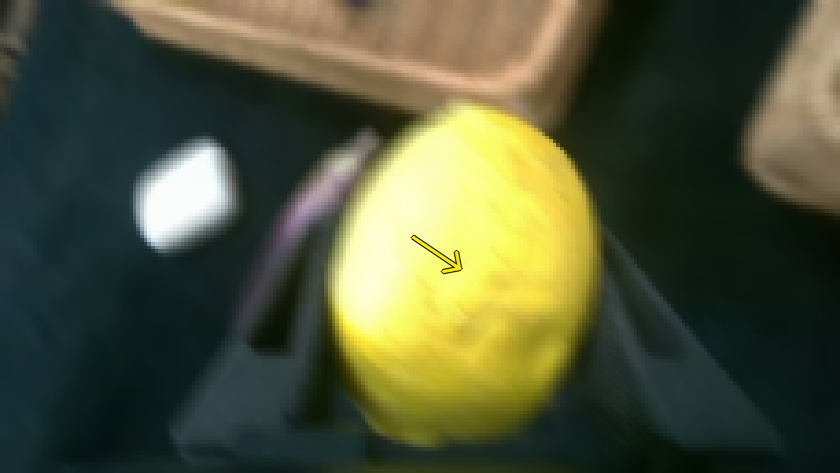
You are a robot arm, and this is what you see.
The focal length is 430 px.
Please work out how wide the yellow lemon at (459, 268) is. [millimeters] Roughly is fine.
Probably around 63 mm.
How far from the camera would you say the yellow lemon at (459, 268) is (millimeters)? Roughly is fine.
Approximately 91 mm.
